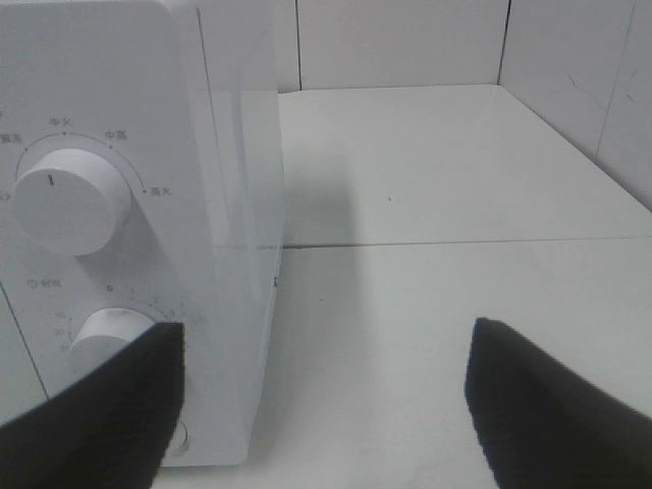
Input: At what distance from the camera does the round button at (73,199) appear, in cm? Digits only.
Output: 18.1
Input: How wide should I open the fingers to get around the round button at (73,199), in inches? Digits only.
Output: 1.5
